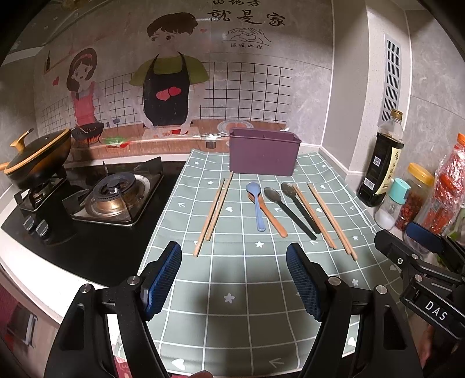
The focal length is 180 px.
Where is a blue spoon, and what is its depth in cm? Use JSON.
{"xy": [252, 188], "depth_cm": 39.7}
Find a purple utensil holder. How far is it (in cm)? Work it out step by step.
Pixel: (257, 151)
Edge pixels: (229, 149), (297, 154)
Size in the image = √((297 − 229)² + (154 − 149)²) = 68 px
True size ≈ 17.8 cm
Distance = focal length × true size / size in the image = 180 × 17.8 / 68 = 47.1 cm
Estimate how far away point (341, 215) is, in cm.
34.8
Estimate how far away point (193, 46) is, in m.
0.388
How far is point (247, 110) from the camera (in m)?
0.517
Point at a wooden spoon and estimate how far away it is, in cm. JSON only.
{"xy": [273, 221], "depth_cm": 32.3}
